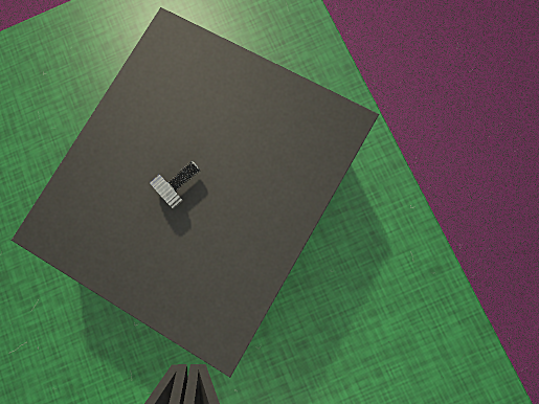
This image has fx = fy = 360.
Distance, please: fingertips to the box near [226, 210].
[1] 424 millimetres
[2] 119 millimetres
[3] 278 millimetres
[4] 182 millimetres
4

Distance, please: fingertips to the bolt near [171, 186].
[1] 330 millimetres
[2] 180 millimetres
2

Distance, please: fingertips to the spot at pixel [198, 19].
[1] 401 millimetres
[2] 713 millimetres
1

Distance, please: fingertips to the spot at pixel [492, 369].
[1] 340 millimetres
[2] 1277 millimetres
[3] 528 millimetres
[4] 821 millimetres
1

